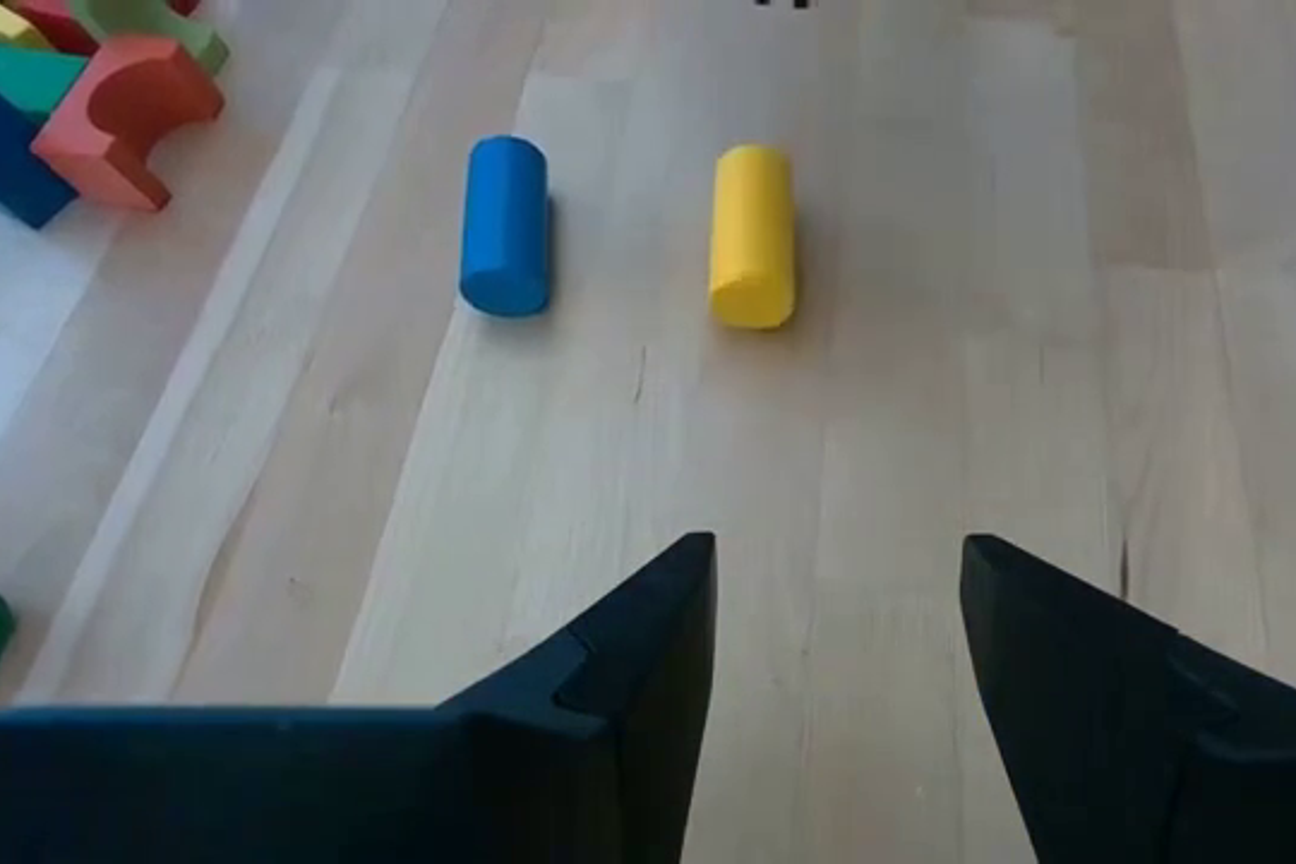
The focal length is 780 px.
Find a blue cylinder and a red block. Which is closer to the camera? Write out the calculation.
Blue cylinder: pixel (505, 272), depth: about 26.0 cm
Red block: pixel (142, 94), depth: about 30.2 cm
Depths: 26.0 < 30.2
Closer: blue cylinder
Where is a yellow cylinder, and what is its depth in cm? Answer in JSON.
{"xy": [750, 231], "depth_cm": 26.5}
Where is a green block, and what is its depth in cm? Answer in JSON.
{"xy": [30, 75], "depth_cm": 29.2}
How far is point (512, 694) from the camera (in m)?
0.06
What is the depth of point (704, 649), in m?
0.10
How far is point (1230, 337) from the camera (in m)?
0.28
